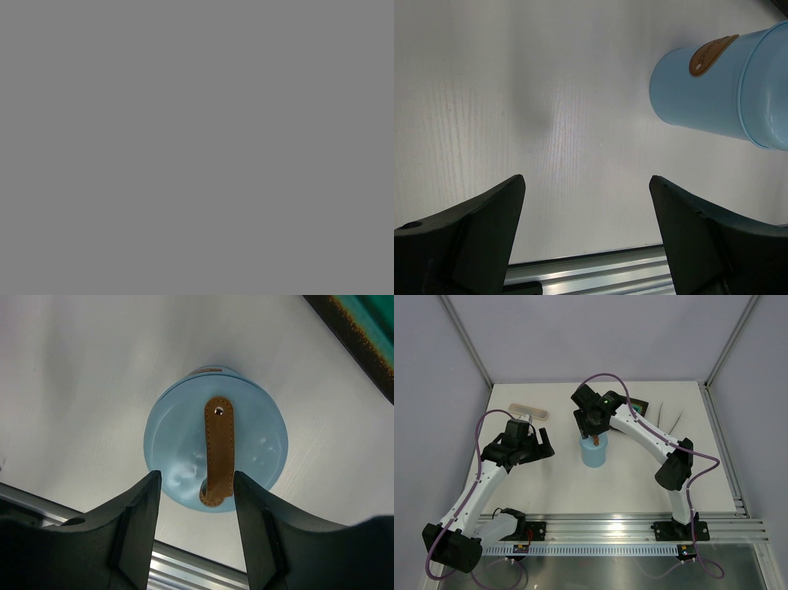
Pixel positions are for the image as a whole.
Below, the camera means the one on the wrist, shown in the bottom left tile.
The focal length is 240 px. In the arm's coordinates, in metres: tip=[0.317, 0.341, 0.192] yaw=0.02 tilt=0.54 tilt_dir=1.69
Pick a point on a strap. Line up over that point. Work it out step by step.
Strap: pixel (219, 442)
Where the gripper would land: (198, 462)
Gap right in the picture ~ 0.013 m
Gap up in the picture ~ 0.018 m
Picture right, in the arm's axes = (cos(yaw), sin(yaw)) = (cos(0.02), sin(0.02)) = (1.000, 0.020)
Picture up, in the arm's axes = (-sin(yaw), cos(yaw)) = (-0.020, 1.000)
Move = gap right * picture right + gap up * picture up = 0.013 * (1.000, 0.020) + 0.018 * (-0.020, 1.000) = (0.013, 0.018) m
Goal = tip + move = (0.317, 0.341) + (0.013, 0.018) = (0.330, 0.359) m
Length of the move = sqrt(0.013**2 + 0.018**2) = 0.022 m
Lined up before moving (within 0.02 m)? 0.022 >= 0.02, so no
